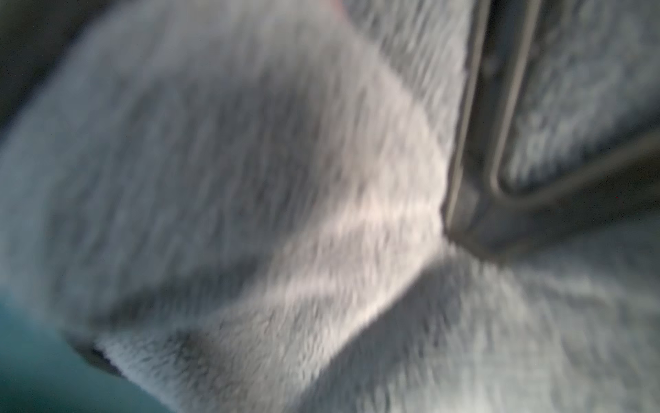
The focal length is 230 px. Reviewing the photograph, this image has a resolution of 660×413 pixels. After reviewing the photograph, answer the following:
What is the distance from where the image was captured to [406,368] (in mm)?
59

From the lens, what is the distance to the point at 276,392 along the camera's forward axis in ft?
0.217

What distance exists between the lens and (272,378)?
0.062 metres

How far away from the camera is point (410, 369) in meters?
0.059
